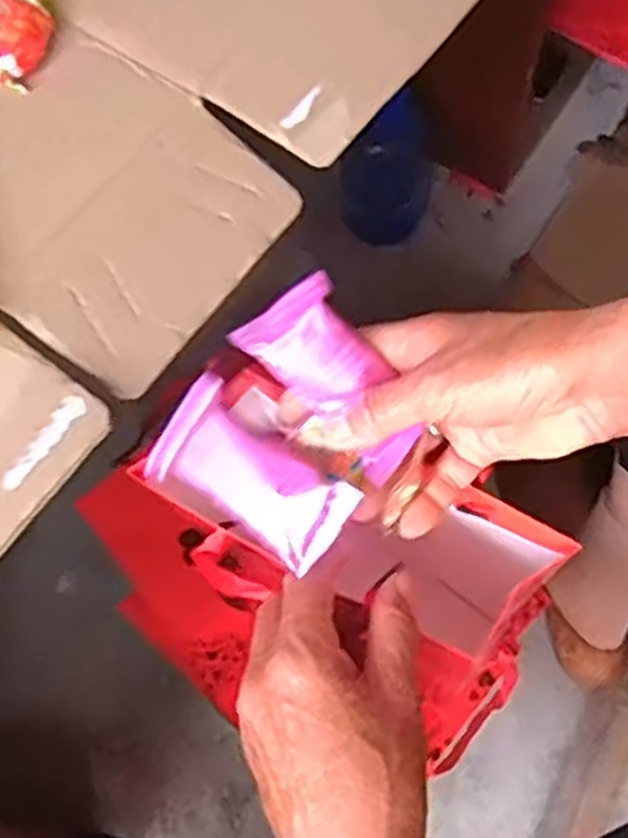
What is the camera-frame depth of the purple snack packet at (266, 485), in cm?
37.8
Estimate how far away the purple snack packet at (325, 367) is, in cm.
37.0
